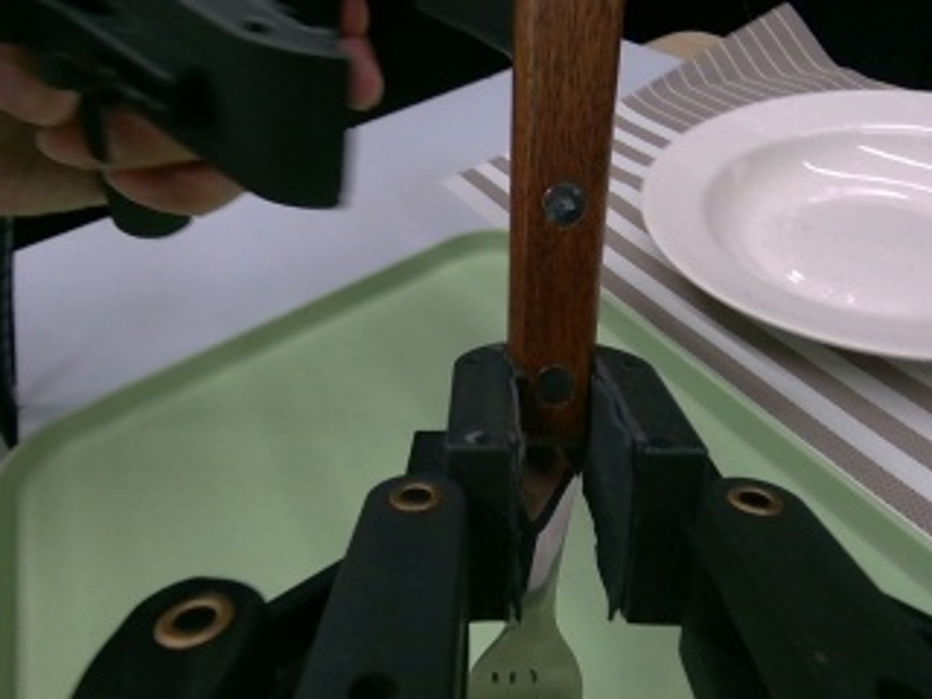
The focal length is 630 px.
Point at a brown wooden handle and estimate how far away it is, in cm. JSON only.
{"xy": [566, 33], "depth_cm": 7.7}
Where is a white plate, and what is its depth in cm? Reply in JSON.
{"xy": [883, 216], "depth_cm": 30.6}
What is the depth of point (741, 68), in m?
0.457
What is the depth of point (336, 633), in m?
0.051
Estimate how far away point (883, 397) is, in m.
0.242
